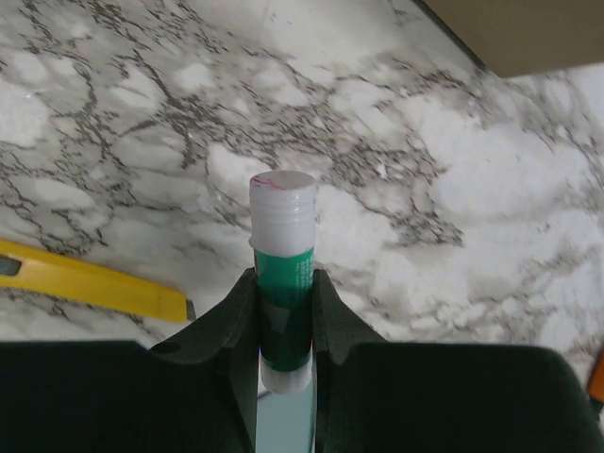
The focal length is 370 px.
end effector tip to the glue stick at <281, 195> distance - 2.1 in
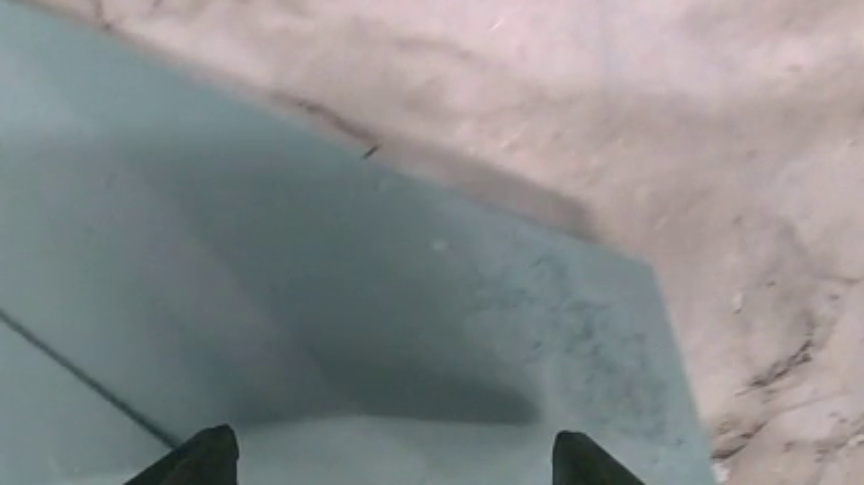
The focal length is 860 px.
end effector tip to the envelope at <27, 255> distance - 2.6 in
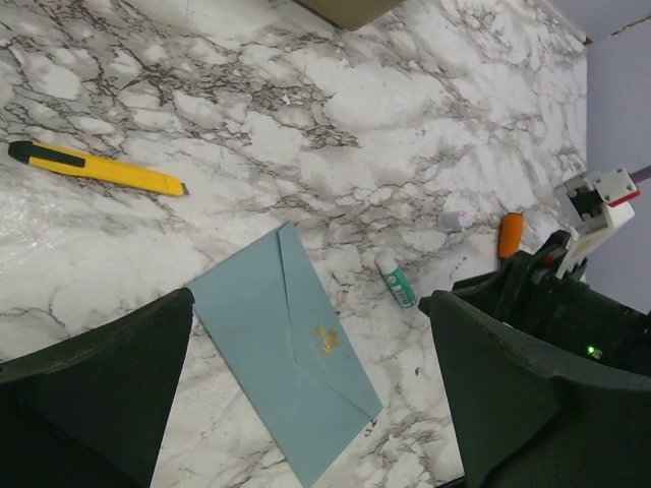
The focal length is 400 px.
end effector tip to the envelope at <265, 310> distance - 7.9 in
